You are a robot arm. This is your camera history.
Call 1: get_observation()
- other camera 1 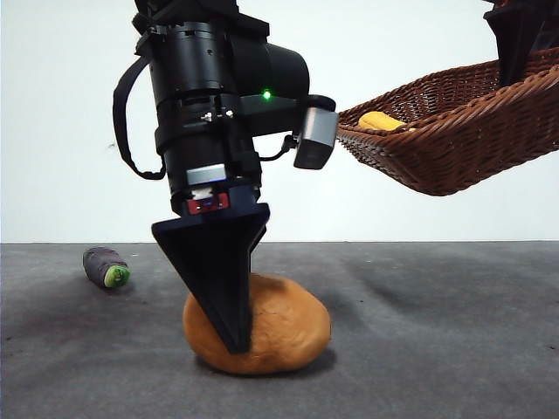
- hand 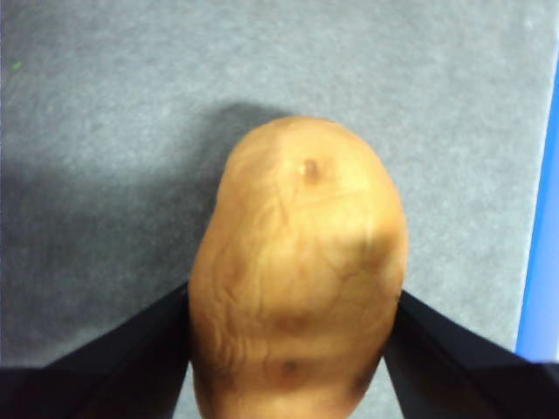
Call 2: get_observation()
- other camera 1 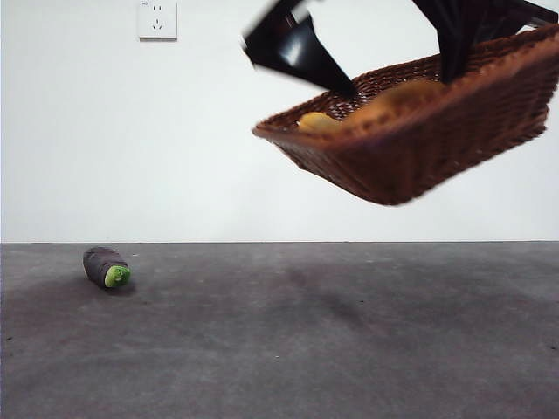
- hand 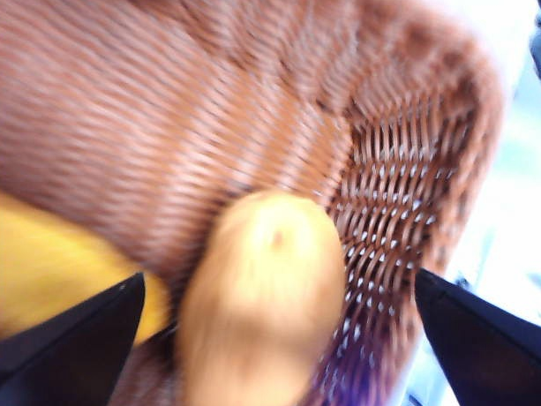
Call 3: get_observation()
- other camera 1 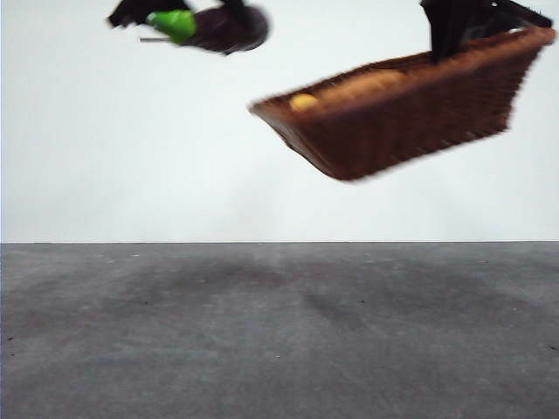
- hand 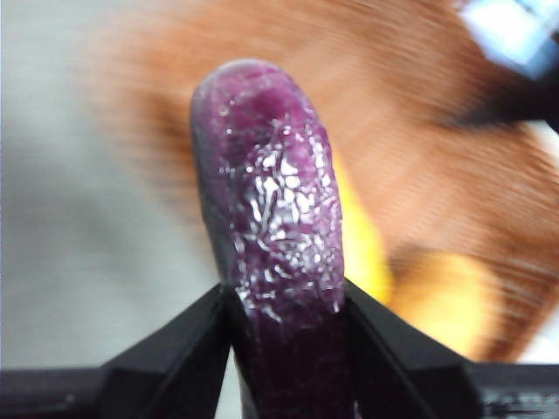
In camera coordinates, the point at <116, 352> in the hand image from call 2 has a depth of 95 millimeters.
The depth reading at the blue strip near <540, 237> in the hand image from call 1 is 167 millimeters.
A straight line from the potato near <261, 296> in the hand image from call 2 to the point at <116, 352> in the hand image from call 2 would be 93 millimeters long.
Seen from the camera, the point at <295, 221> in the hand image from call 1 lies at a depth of 83 millimeters.
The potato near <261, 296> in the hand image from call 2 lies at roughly 182 millimeters from the camera.
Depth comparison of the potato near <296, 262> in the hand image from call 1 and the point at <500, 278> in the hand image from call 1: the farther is the point at <500, 278> in the hand image from call 1.
